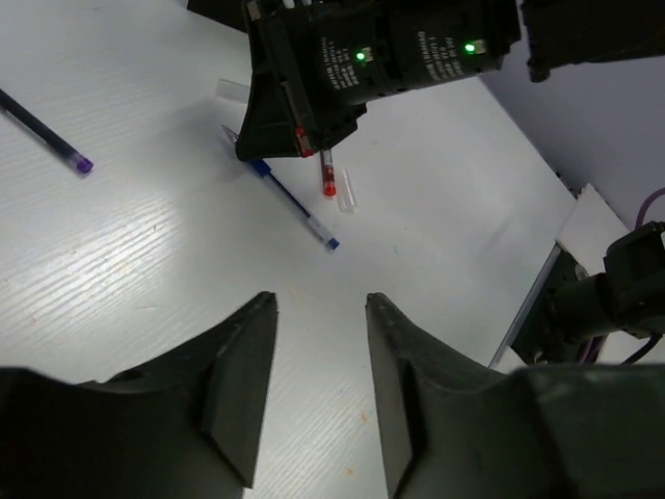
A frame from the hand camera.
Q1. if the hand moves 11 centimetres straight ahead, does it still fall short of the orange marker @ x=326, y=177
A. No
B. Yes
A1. B

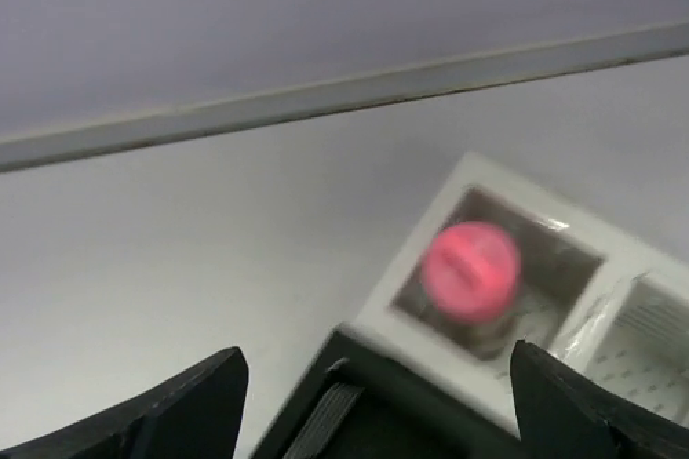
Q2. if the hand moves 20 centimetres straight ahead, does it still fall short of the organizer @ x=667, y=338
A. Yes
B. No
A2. B

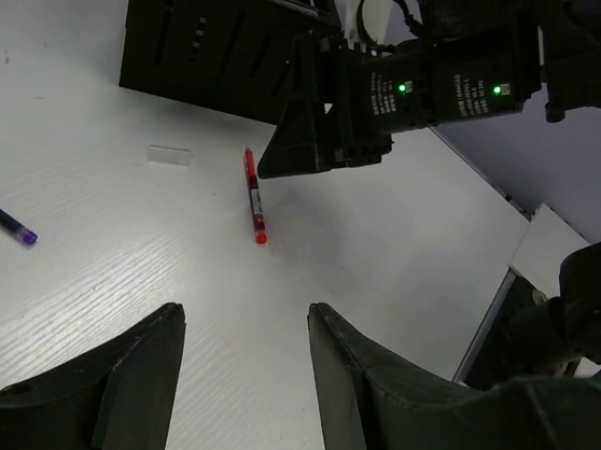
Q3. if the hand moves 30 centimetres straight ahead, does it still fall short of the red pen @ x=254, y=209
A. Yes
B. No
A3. B

